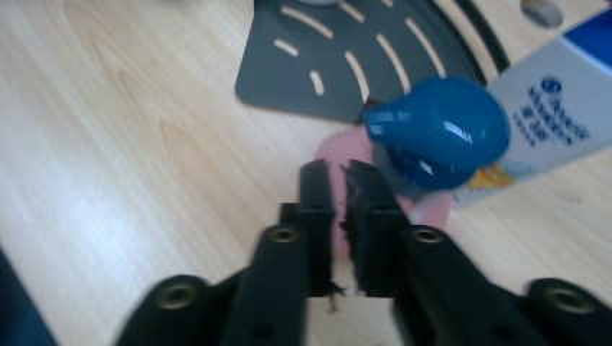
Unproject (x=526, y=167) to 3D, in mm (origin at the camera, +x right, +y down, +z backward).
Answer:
(119, -2, -168)

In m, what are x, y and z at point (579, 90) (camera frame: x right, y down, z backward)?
(0.115, -0.035, -0.131)

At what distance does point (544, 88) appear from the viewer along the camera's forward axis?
5.68 inches

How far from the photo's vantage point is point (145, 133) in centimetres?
23.7

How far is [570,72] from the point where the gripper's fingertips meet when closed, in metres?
0.117

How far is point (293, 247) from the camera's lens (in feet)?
0.225

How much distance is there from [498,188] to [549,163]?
41 millimetres

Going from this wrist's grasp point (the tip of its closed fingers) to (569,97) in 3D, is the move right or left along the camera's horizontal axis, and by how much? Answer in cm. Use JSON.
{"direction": "right", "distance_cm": 10.6}

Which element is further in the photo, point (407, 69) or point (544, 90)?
point (407, 69)

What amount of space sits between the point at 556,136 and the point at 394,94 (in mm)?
146

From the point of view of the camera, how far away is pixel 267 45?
0.913 ft

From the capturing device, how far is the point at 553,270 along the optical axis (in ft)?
0.779

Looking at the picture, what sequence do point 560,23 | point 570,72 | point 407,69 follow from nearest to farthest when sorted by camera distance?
point 570,72
point 407,69
point 560,23

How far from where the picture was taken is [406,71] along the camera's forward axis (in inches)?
11.33

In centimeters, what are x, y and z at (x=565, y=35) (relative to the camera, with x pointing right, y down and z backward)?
(11.4, -6.0, -13.6)

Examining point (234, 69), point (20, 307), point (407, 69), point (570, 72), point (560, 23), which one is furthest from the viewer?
point (560, 23)

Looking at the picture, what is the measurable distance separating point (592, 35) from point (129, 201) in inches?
10.45

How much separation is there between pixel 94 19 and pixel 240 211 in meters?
0.214

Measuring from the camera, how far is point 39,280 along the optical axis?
0.194 meters

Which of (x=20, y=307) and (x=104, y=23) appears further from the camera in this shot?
(x=104, y=23)

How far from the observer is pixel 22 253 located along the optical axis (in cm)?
19.9

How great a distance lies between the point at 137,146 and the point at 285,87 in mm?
124

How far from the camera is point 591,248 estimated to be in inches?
9.74

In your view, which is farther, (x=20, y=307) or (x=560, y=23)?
(x=560, y=23)

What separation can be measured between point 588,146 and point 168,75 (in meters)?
0.275

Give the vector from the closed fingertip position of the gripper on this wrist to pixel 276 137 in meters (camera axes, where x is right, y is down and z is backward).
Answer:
(-0.032, -0.034, -0.136)

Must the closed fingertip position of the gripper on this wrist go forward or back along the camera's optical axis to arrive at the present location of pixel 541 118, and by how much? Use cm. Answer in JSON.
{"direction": "forward", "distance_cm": 3.6}
